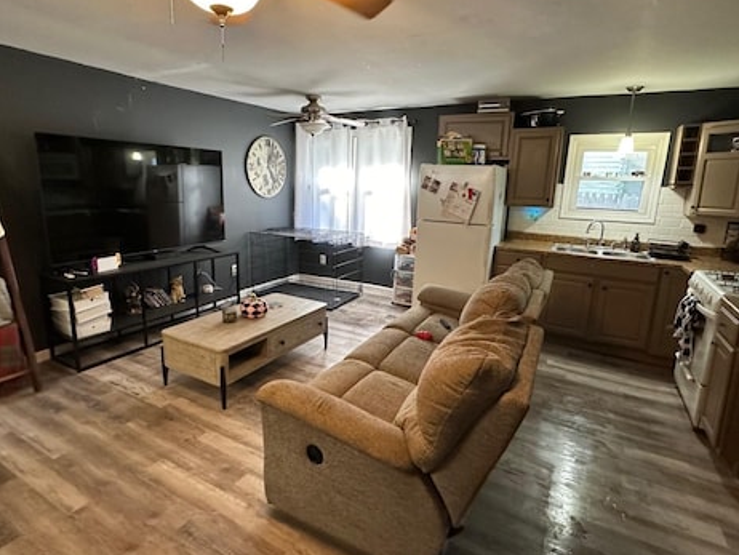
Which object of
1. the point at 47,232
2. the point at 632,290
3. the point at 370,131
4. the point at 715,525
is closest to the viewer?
the point at 715,525

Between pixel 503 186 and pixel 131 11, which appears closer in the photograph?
pixel 131 11

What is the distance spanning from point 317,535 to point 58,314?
2579 mm

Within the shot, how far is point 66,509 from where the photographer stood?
177 cm

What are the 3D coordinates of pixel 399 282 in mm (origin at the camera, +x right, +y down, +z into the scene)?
(338, 48, 4795)

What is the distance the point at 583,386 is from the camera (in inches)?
122

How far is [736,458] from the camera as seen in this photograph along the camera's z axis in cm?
219

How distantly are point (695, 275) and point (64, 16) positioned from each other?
13.9ft

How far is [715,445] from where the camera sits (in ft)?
7.47

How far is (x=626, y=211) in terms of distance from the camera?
12.8 feet

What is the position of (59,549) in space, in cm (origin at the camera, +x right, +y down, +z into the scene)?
(-123, 107, 159)

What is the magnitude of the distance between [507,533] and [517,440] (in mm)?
710

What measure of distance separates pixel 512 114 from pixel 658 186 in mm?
1461

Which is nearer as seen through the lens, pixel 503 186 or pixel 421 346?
pixel 421 346

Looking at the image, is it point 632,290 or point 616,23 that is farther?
point 632,290

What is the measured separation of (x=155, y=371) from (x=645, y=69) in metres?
4.19

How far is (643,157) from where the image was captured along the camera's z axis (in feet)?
12.4

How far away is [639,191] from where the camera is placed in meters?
3.83

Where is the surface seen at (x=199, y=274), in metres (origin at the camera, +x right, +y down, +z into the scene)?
(-1.75, -0.04, 4.08)

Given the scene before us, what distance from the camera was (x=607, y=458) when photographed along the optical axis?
2.32 meters

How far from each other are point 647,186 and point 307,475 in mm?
3899

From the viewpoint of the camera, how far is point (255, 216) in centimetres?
495

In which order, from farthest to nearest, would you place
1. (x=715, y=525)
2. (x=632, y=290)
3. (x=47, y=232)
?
(x=632, y=290) > (x=47, y=232) > (x=715, y=525)
